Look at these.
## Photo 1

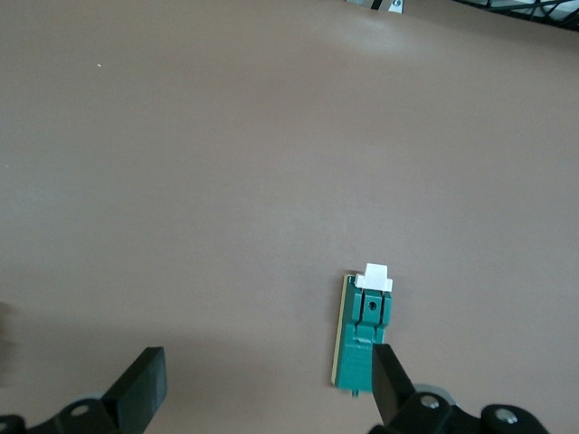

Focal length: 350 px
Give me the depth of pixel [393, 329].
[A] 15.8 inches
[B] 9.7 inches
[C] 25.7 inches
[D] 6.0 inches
[A] 15.8 inches

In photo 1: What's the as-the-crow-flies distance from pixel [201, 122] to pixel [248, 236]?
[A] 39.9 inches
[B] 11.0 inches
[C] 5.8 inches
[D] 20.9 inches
[C] 5.8 inches

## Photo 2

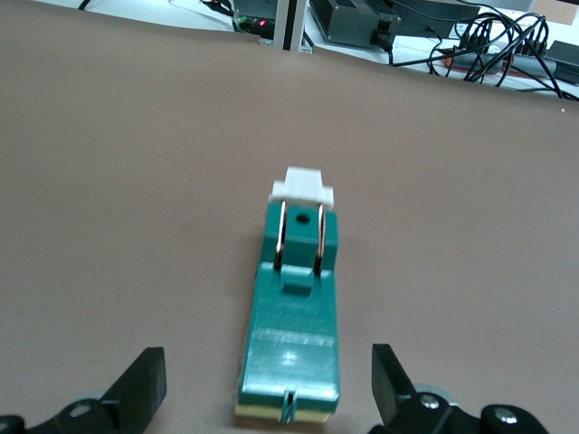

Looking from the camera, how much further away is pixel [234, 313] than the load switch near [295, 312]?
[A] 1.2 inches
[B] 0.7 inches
[A] 1.2 inches

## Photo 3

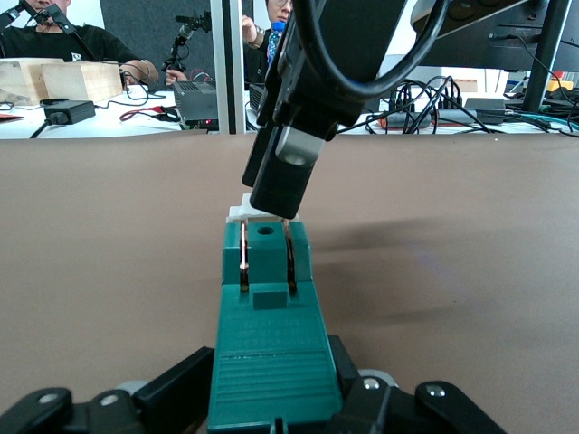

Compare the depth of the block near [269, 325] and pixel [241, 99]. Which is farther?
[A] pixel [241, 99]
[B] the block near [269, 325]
[A] pixel [241, 99]

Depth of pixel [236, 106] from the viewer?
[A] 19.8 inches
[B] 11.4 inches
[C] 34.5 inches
[A] 19.8 inches

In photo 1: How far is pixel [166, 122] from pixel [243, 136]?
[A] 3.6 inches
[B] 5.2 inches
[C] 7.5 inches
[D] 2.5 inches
[A] 3.6 inches

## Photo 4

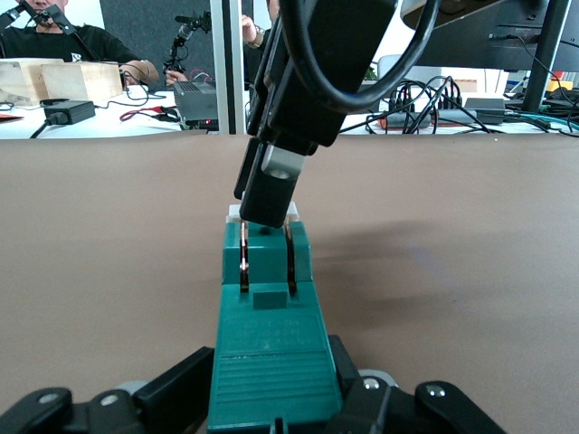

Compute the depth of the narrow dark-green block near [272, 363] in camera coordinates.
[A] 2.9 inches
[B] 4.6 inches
[B] 4.6 inches

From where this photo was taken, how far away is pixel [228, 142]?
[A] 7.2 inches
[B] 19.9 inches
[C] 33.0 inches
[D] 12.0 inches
[B] 19.9 inches

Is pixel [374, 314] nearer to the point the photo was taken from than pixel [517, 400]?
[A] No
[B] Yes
[A] No

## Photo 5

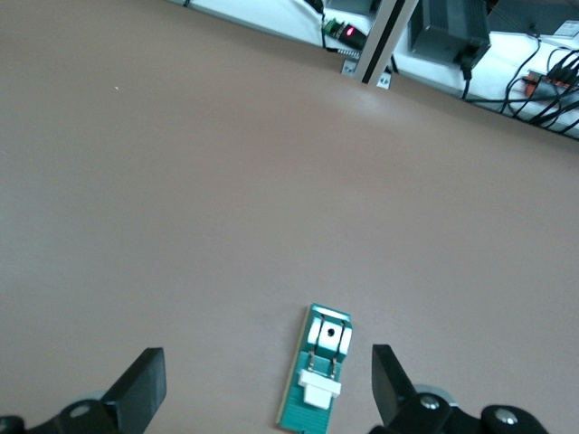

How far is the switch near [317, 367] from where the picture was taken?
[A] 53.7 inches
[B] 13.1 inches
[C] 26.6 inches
[B] 13.1 inches

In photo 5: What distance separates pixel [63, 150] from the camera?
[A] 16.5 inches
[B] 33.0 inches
[A] 16.5 inches

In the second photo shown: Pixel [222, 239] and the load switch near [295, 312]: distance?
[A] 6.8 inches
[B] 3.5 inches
[B] 3.5 inches

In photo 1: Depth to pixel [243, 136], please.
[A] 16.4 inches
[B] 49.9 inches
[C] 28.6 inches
[A] 16.4 inches

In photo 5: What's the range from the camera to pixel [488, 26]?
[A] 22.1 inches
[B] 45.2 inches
[A] 22.1 inches

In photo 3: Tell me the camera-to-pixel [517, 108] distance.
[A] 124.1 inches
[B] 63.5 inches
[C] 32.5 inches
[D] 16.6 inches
[C] 32.5 inches

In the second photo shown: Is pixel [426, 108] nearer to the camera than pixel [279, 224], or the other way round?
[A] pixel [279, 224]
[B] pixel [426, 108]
[A] pixel [279, 224]

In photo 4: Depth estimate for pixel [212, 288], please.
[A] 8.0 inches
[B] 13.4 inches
[A] 8.0 inches

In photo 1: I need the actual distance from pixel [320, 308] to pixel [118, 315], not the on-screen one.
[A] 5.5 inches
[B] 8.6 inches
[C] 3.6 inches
[B] 8.6 inches

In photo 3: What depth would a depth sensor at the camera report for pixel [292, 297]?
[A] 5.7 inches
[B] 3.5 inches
[A] 5.7 inches

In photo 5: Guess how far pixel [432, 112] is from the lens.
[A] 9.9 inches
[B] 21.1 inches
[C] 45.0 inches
[B] 21.1 inches

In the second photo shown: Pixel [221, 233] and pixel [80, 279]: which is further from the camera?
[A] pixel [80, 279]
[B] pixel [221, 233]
[B] pixel [221, 233]

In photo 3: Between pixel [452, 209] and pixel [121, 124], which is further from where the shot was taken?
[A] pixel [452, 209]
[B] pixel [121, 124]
[B] pixel [121, 124]

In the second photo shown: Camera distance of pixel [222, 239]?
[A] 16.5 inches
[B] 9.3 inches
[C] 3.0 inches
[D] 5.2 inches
[B] 9.3 inches

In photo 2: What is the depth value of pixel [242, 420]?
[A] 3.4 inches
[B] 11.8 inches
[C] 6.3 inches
[C] 6.3 inches

